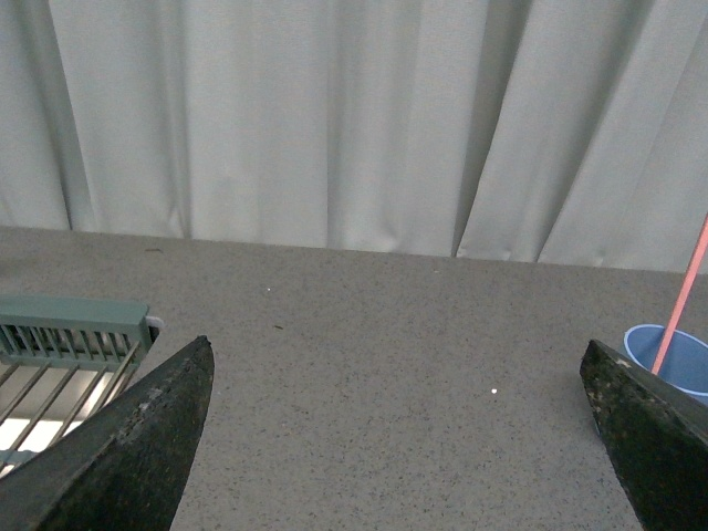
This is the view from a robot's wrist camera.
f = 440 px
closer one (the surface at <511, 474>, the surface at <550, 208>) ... The surface at <511, 474>.
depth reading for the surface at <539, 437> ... 414 millimetres.
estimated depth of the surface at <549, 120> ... 550 millimetres.
